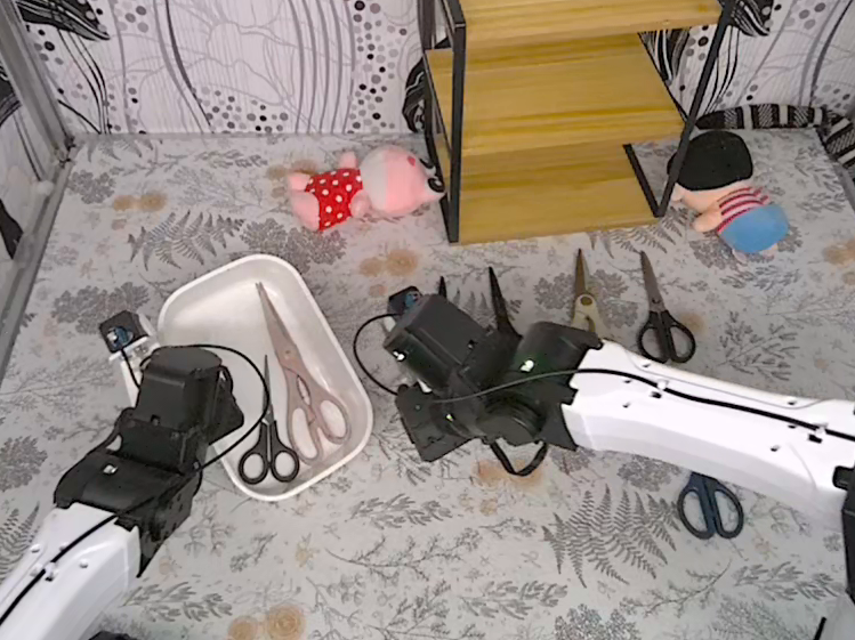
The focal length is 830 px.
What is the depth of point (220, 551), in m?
0.862
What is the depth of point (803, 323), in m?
1.033
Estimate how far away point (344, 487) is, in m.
0.902
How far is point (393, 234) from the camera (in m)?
1.131
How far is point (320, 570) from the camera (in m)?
0.850
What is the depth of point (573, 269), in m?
1.086
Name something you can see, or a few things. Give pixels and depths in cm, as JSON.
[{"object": "plush doll blue shorts", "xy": [714, 170], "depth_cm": 108.8}, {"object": "pink plush doll red dress", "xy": [387, 180], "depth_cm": 109.6}, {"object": "wooden shelf black frame", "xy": [566, 65], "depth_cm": 109.3}, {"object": "striped black white plush tail", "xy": [845, 138], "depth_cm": 122.8}]
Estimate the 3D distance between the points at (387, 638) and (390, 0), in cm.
75.5
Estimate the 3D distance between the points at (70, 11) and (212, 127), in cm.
25.7
